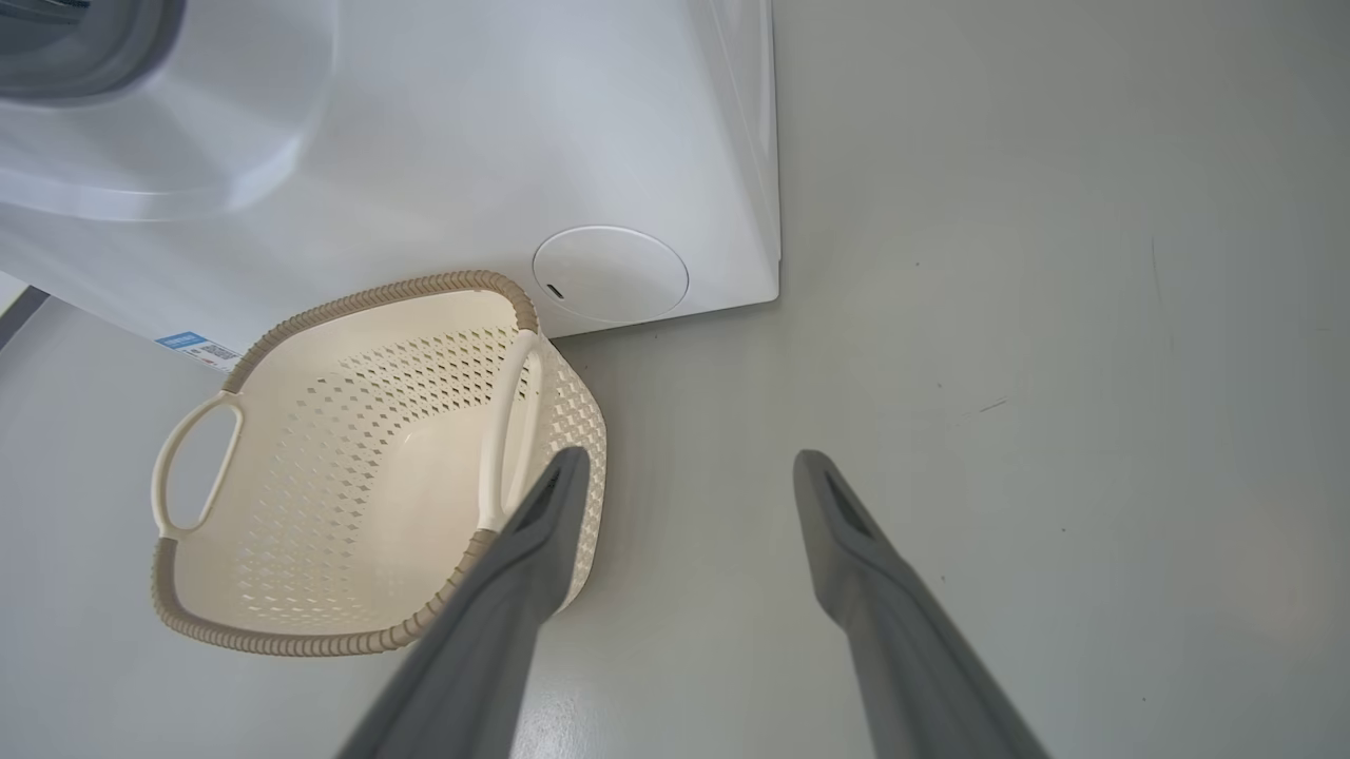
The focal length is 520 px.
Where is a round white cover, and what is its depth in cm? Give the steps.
Location: (609, 274)
Opposite edges: (534, 276), (689, 276)
Apparent size = 689 - 534 = 155 px
Real size ≈ 10.6 cm
Depth = focal length × real size / apparent size = 520 × 10.6 / 155 = 35.6 cm
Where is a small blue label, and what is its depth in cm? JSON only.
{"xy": [181, 339], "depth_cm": 45.5}
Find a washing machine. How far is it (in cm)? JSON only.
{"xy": [421, 159], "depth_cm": 26.5}
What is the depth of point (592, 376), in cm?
42.0
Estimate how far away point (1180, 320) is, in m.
0.286
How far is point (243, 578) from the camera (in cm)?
35.3
